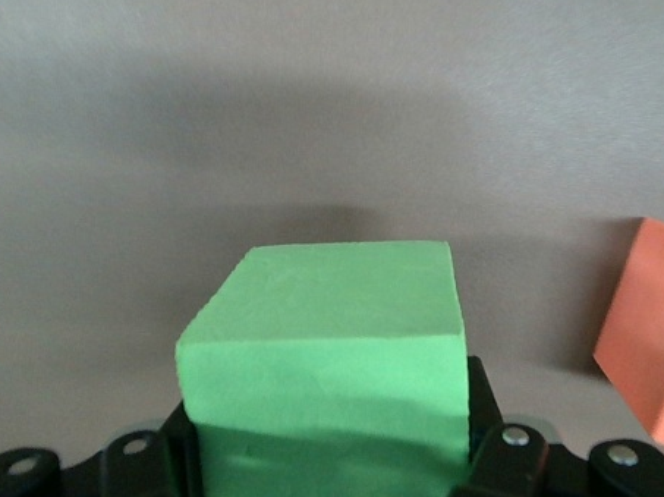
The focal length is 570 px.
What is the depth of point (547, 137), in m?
0.221
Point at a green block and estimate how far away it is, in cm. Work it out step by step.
Location: (323, 364)
Endpoints: (181, 388), (466, 380)
Span in the image = √((466 - 181)² + (388 - 380)²) = 285 px
True span ≈ 5.9 cm
Depth = focal length × true span / span in the image = 570 × 5.9 / 285 = 11.8 cm
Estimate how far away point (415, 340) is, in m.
0.112
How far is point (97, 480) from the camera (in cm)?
10.8
